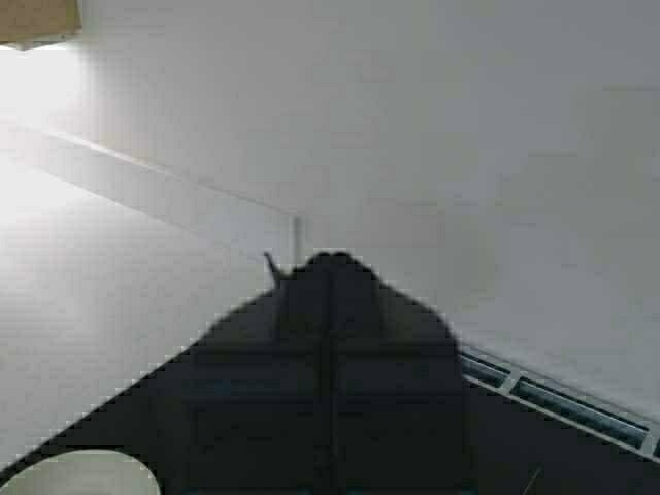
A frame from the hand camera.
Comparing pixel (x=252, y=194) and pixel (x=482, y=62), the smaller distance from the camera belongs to pixel (x=482, y=62).
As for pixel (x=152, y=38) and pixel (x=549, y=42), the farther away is pixel (x=152, y=38).
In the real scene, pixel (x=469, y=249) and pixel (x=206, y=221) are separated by 464mm, point to point.
